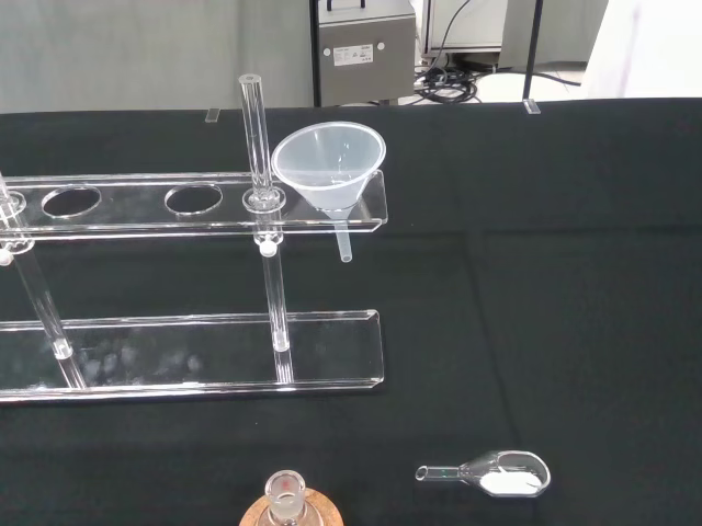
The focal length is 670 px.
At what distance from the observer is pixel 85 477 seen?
556 millimetres

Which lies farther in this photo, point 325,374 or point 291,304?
point 291,304

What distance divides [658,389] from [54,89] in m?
1.714

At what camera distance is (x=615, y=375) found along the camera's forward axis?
0.639 metres

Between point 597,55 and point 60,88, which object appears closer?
point 597,55

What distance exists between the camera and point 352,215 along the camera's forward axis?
1.702 ft

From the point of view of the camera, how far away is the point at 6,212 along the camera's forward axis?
0.515 meters

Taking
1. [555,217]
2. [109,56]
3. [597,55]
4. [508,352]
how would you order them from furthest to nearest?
[109,56], [597,55], [555,217], [508,352]

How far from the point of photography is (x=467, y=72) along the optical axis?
239.6 cm

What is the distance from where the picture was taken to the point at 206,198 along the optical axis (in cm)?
55.4

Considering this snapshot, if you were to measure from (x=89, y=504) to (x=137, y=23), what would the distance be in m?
1.500

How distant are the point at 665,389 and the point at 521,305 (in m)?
0.157

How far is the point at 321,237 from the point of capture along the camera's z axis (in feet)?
2.617

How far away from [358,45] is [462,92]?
1.845 ft

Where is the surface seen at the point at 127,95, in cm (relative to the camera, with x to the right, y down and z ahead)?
(-62.5, -46.6, 186.6)

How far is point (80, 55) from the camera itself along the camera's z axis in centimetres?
177.9

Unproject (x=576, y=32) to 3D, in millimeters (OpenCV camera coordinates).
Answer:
(737, -772, 2245)

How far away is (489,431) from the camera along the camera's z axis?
0.590 metres

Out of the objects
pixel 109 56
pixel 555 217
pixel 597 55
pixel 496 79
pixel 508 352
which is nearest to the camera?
pixel 508 352

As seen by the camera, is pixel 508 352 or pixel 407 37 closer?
pixel 508 352

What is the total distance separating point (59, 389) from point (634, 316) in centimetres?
57.0

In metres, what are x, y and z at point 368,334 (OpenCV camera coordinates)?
(0.014, 0.072, 0.676)

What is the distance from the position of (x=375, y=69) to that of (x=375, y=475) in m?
1.553
